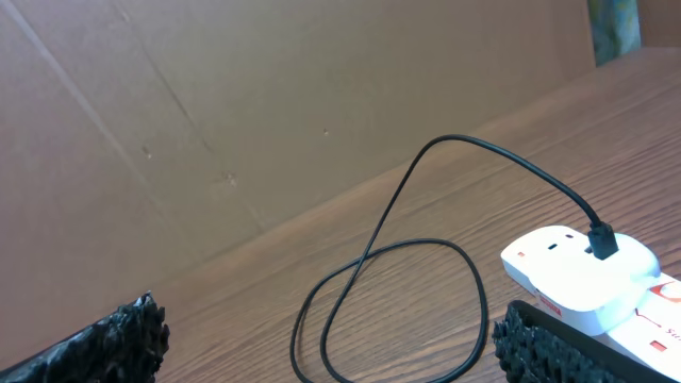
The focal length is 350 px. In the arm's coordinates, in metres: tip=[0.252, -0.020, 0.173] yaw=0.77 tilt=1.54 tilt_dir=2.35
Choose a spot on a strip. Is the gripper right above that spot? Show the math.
Strip: at (585, 267)
Where the gripper would land: below the picture
Error right in the picture ≈ 0.112 m
Error up in the picture ≈ 0.107 m
Picture right, in the arm's axes = (cos(yaw), sin(yaw)) = (cos(0.77), sin(0.77)) = (0.718, 0.696)
Picture up, in the arm's axes = (-sin(yaw), cos(yaw)) = (-0.696, 0.718)
Move = error right × picture right + error up × picture up = 0.112 × (0.718, 0.696) + 0.107 × (-0.696, 0.718) = (0.006, 0.155) m
Goal = tip + move = (0.252, -0.020) + (0.006, 0.155) = (0.258, 0.135) m
Length of the move = √(0.006² + 0.155²) = 0.155 m
Lined up (within 0.02 m)? 0.155 ≥ 0.02, so no
